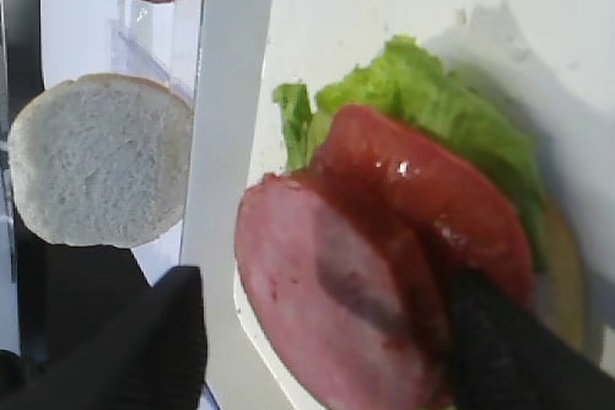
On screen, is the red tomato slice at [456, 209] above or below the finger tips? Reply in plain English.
The red tomato slice at [456, 209] appears above the finger tips in the frame.
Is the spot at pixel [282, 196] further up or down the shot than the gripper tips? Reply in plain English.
In the shot, the spot at pixel [282, 196] appears further up.
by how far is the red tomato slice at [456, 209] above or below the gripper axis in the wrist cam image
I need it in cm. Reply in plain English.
The tool-frame vertical offset from the gripper line to the red tomato slice at [456, 209] comes out to 1.9 cm up.
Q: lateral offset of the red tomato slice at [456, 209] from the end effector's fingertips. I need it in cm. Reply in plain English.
The horizontal offset in the image from the tool tip to the red tomato slice at [456, 209] is 2.6 cm right.
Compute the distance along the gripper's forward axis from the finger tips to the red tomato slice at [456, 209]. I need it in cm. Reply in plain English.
The along-axis distance from the fingertips to the red tomato slice at [456, 209] works out to 0.7 cm.
